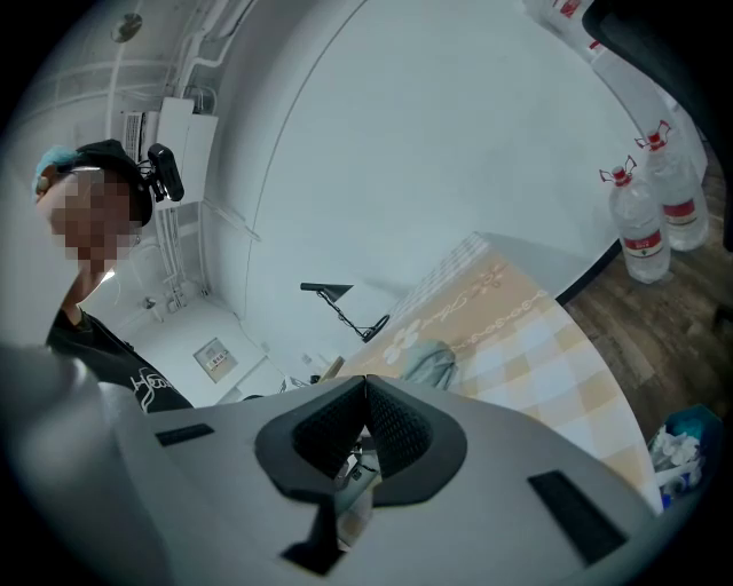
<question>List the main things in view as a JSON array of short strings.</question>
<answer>["gripper", "person", "cap", "desk lamp", "checkered tablecloth", "table", "crumpled cloth", "large plastic bottles", "trash bin", "framed picture", "pipes", "wall", "wood-look floor"]</answer>
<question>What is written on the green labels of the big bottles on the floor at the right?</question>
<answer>The labels are red and white, not green.</answer>
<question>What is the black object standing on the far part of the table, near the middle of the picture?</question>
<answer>A desk lamp</answer>
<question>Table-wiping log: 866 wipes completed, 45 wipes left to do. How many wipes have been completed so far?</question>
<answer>866 wipes</answer>
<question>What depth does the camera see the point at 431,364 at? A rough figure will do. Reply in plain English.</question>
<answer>Depth: 241 millimetres.</answer>
